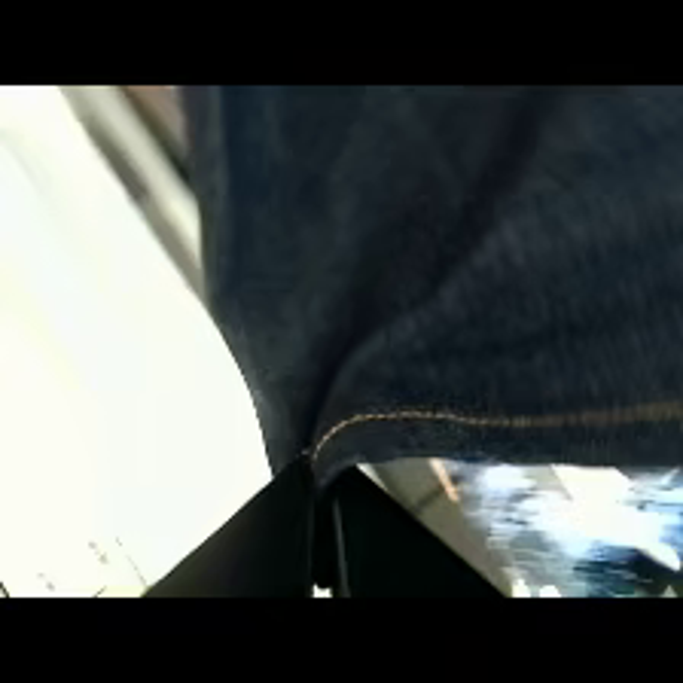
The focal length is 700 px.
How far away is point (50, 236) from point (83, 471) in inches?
5.89

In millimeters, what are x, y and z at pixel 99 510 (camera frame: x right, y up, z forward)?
(-127, -84, 448)

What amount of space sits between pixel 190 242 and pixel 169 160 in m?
0.038

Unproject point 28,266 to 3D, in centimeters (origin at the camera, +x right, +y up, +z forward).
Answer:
(-15.5, 6.5, 40.3)

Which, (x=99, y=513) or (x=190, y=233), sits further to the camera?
(x=99, y=513)

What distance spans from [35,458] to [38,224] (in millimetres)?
165

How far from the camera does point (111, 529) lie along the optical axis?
1.468 ft

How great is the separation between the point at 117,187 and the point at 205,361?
95 millimetres

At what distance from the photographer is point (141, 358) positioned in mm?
378

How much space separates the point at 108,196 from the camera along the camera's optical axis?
1.145ft

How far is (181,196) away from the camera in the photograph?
0.322 m

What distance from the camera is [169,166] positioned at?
320 millimetres

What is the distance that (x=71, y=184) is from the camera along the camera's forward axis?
1.181 feet

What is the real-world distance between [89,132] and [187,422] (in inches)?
6.04

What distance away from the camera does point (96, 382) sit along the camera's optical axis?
1.338 feet

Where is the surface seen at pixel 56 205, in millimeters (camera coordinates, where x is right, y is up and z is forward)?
(-128, 92, 372)

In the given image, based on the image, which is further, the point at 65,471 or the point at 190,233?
the point at 65,471

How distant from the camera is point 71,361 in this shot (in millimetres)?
413

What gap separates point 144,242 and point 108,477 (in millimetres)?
160

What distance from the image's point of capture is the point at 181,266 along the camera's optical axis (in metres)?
0.337
